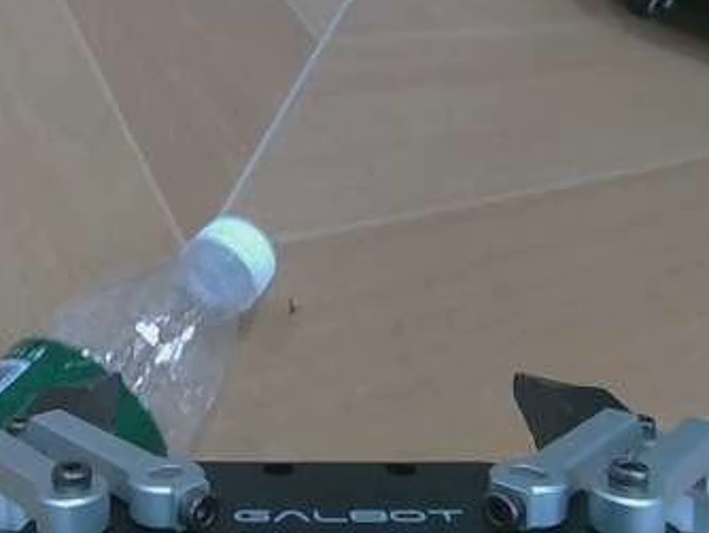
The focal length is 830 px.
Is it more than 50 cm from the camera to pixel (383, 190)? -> No
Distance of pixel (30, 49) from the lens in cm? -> Roughly 40.1 cm from the viewpoint.
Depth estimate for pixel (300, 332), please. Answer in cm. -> It's roughly 33.9 cm from the lens.
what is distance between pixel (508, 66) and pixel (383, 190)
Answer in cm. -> Best guess: 17.4 cm.
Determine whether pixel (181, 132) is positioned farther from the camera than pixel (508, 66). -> No
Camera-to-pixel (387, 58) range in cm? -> That's 49.9 cm.
